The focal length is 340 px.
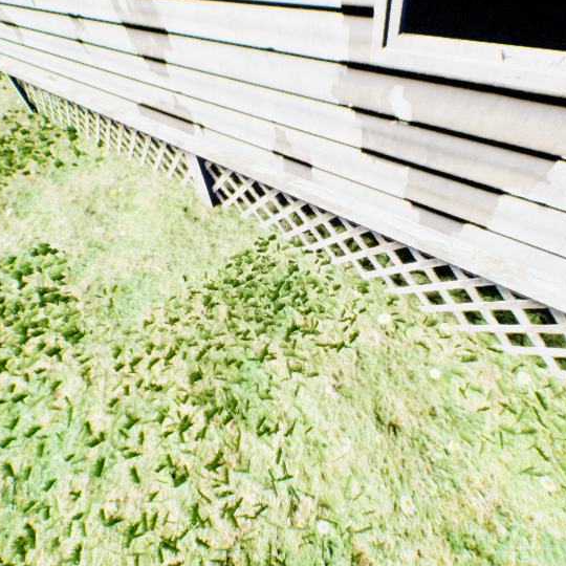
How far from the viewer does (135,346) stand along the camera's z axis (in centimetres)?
286

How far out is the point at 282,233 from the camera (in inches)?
137

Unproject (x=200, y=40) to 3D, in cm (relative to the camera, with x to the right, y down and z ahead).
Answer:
(-57, -170, 225)

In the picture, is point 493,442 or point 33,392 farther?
point 33,392

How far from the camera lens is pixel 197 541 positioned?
196 centimetres

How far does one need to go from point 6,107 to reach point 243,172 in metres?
6.94

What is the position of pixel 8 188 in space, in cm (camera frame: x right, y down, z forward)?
(-376, -131, 456)

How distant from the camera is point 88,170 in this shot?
4751mm

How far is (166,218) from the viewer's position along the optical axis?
12.6 feet

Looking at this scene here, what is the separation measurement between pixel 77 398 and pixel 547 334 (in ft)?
12.0

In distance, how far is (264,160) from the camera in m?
2.69

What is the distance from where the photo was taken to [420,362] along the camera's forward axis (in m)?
2.56

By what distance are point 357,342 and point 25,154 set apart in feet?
19.0

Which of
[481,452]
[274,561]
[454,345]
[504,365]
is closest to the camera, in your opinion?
[274,561]

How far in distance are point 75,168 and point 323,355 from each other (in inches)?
179

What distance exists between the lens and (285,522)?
6.70 ft

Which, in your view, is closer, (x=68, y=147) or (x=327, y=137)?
(x=327, y=137)

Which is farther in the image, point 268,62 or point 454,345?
point 454,345

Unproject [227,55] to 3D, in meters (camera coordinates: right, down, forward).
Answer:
(-0.37, -1.54, 2.18)

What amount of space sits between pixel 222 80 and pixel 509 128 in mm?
1900

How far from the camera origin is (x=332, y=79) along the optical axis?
1.82 meters

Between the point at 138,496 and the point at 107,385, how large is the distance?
87 centimetres

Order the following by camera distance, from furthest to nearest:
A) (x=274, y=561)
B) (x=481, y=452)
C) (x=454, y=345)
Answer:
(x=454, y=345) → (x=481, y=452) → (x=274, y=561)
